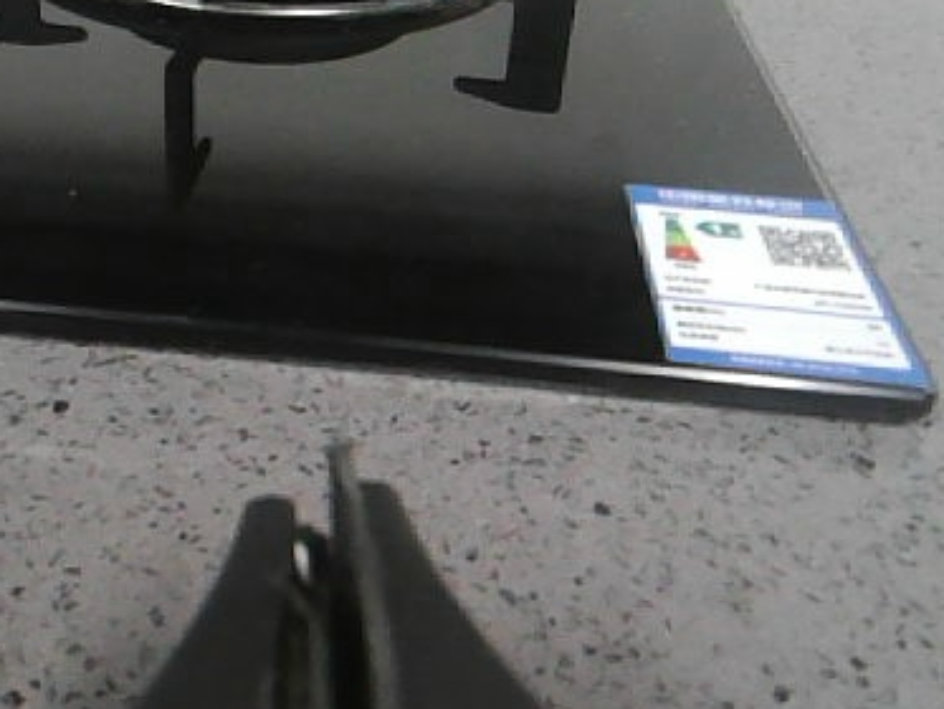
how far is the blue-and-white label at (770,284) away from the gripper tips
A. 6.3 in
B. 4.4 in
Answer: A.
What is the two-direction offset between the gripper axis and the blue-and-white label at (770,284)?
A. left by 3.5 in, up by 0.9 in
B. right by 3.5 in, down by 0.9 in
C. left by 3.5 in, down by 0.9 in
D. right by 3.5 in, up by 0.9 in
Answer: B.
